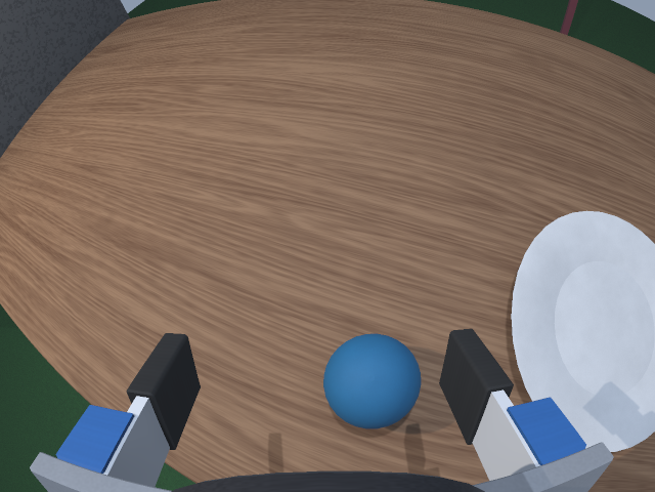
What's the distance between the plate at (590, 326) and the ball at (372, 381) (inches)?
About 8.3 inches
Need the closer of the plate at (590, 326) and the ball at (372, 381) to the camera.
The ball
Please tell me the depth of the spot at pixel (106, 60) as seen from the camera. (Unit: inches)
About 24.1 inches
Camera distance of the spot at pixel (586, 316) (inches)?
About 9.2 inches
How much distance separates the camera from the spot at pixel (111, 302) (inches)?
About 12.2 inches
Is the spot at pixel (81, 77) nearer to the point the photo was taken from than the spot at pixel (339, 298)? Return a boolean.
False
